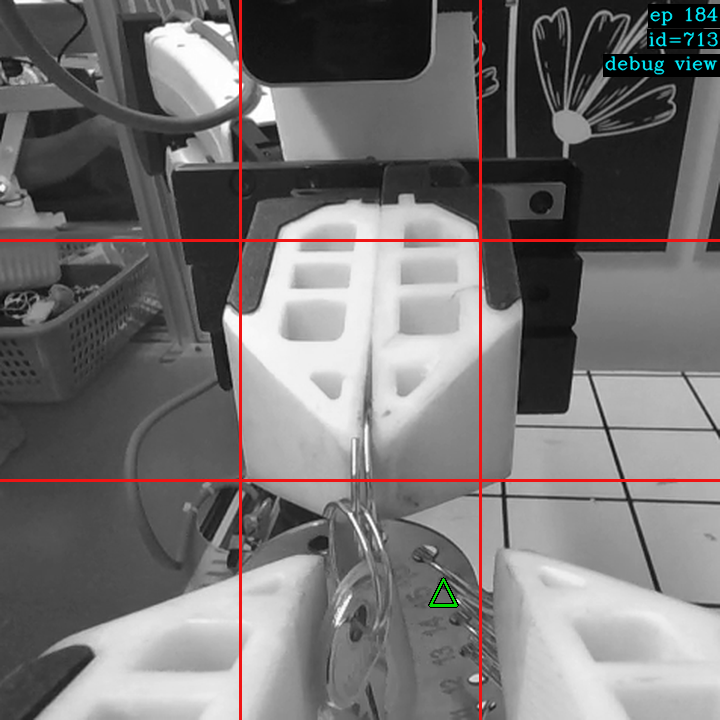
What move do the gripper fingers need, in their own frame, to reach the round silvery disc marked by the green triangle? right by 0.6 cm / down by 0.6 cm / forward by 0.3 cm
